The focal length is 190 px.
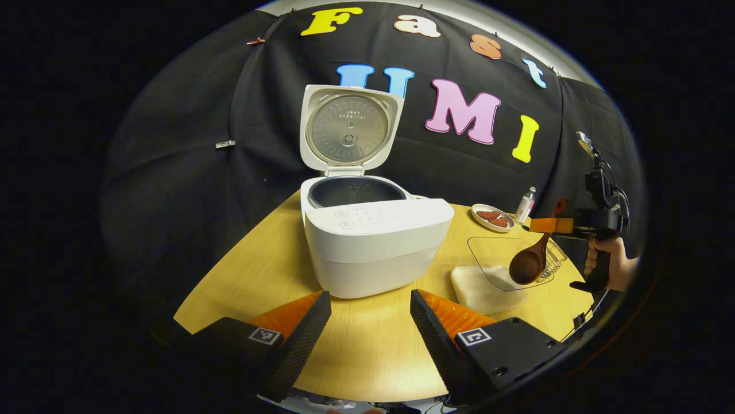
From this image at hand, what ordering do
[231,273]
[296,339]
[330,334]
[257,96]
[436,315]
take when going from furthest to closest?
[257,96]
[231,273]
[330,334]
[436,315]
[296,339]

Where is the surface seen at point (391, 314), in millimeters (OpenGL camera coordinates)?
(40, -210, -279)

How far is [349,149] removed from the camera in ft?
1.395

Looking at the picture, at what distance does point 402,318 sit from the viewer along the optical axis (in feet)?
0.893

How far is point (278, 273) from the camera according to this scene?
334mm

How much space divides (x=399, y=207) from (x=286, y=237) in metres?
0.342

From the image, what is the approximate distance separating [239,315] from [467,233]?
2.188 ft

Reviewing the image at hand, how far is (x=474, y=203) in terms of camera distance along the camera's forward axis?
0.788m

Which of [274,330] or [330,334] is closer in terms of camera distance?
[274,330]

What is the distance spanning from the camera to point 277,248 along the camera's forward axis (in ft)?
1.332

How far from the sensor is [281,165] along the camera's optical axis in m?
0.758

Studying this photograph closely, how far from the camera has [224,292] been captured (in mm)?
247

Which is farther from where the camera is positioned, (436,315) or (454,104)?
(454,104)

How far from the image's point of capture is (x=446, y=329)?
3.15 inches

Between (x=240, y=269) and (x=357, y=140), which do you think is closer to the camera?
(x=240, y=269)

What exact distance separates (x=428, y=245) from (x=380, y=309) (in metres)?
0.162

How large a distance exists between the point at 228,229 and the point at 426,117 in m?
1.093

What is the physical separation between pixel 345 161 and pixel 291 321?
0.415m

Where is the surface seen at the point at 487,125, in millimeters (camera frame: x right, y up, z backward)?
(537, 440, -619)

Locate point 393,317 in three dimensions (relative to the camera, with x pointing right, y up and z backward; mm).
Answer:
(43, -213, -274)

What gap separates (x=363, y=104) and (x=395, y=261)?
0.371 meters

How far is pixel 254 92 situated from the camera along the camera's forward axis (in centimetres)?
54.0

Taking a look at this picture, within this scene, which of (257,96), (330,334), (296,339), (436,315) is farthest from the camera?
(257,96)
